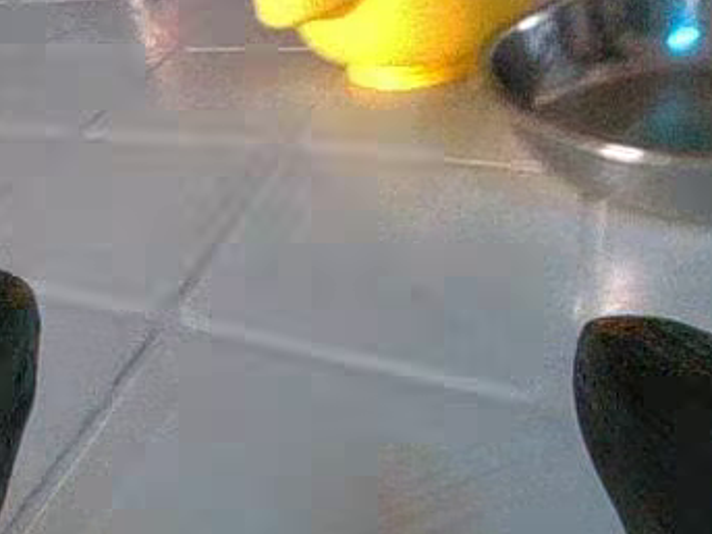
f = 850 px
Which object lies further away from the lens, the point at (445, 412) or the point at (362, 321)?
The point at (362, 321) is deeper.
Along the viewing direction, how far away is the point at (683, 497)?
It's about 3.3 inches away.
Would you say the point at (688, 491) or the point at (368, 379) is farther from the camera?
The point at (368, 379) is further.
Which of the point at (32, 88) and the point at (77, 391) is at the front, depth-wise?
The point at (77, 391), by the look of it.
